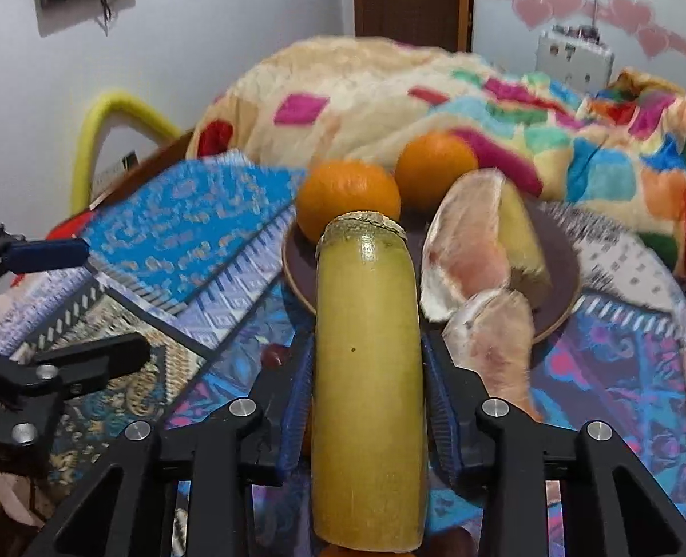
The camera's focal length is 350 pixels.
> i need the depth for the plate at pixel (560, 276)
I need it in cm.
18.7
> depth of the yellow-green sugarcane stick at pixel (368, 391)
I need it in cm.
9.5
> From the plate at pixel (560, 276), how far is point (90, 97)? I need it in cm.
138.4
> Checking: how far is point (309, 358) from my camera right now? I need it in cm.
10.4
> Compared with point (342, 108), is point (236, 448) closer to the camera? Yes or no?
yes
